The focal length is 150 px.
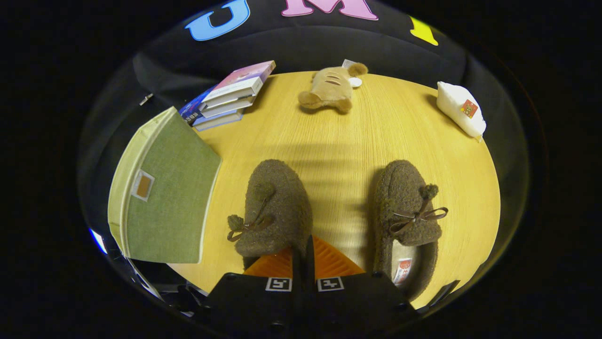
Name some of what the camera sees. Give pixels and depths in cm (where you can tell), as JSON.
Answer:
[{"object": "storage box", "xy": [164, 202]}, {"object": "white pouch", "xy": [461, 110]}, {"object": "tan plush toy", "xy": [331, 87], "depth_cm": 28.1}, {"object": "round wooden table", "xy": [357, 136], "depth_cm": 27.7}]

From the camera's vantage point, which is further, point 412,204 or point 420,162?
point 420,162

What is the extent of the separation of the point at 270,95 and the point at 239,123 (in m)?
0.15

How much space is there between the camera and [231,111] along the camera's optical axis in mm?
339

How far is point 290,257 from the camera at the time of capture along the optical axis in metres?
0.10

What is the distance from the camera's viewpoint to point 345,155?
0.26 metres

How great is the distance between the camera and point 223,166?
0.30m

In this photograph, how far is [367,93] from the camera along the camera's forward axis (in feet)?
1.13

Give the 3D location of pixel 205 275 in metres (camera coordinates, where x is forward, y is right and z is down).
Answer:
(0.194, -0.202, 0.230)

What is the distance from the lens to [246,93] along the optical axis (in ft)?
0.97

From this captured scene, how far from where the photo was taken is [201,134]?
1.255 feet

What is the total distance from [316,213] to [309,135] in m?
0.17

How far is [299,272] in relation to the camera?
0.08m

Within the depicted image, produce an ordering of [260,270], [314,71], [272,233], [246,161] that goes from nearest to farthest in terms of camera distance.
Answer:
[260,270] → [272,233] → [246,161] → [314,71]

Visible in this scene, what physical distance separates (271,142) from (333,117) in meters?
0.15

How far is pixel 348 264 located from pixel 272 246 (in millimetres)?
60

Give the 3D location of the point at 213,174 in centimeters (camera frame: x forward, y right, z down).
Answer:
(28.2, -19.1, -0.2)

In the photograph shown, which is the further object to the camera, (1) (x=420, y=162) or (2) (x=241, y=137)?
(2) (x=241, y=137)
